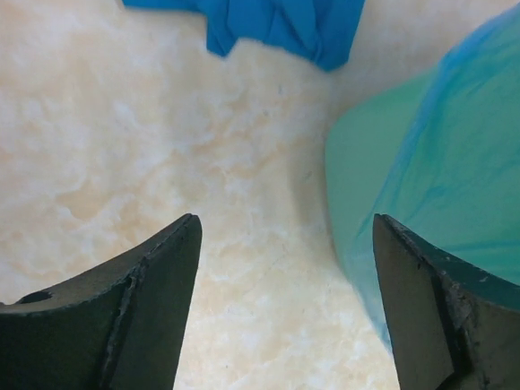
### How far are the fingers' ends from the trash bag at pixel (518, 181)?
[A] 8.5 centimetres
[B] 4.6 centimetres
[A]

